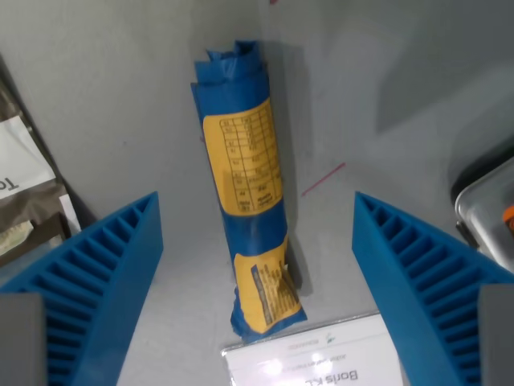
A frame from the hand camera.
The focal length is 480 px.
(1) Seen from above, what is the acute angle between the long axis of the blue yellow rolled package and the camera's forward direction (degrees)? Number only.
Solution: 10
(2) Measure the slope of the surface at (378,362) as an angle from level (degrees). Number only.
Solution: 2
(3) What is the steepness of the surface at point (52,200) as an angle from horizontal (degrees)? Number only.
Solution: 14
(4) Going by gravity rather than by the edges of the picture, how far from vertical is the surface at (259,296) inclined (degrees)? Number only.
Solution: 82
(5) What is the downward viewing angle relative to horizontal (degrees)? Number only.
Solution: 68
